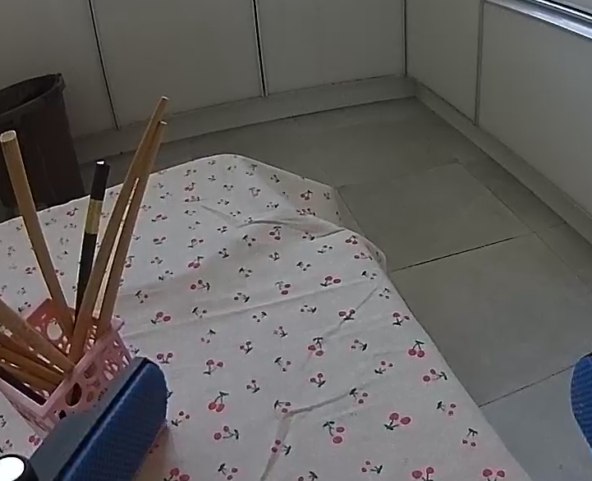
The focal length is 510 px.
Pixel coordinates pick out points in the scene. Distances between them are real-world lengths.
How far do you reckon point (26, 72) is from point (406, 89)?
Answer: Measured in 3D, the distance from point (26, 72) to point (406, 89) is 40.9 inches.
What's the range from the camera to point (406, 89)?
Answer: The photo places point (406, 89) at a depth of 54.3 inches.
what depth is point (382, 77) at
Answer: The camera sees point (382, 77) at a depth of 52.9 inches.
